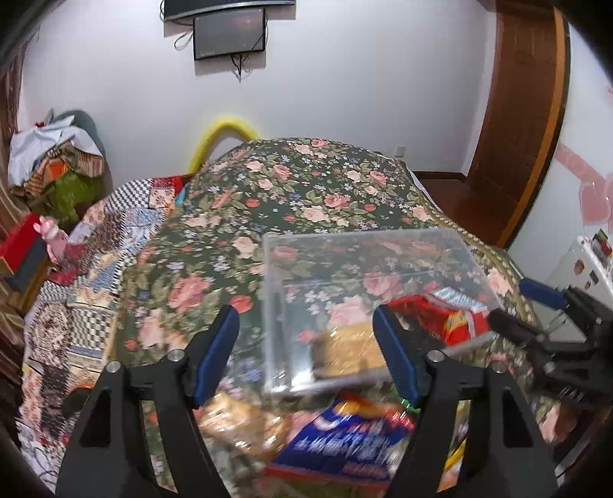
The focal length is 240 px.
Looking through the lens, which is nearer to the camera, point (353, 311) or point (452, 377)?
point (452, 377)

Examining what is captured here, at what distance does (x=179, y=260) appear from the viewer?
0.316 meters

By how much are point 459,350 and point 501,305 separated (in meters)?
0.088

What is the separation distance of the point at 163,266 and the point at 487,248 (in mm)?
563

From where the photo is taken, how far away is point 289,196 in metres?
0.517

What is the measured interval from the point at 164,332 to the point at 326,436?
22.0 centimetres

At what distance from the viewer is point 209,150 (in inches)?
50.86

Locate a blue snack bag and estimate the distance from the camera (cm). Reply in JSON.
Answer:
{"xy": [337, 448], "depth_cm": 11.9}

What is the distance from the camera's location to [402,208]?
533 millimetres

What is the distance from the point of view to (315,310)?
10.62 inches

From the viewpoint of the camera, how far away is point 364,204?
20.89 inches

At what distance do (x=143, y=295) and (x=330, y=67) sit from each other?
148.1 centimetres

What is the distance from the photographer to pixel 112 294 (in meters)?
0.439

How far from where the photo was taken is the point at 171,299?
0.266 m

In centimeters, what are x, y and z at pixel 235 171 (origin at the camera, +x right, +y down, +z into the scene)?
(-17.5, -18.7, 53.8)

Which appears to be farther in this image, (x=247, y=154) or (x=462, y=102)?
(x=462, y=102)

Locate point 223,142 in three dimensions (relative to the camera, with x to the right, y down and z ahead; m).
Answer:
(-0.519, -0.649, 1.284)

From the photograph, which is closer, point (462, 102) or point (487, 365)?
point (487, 365)
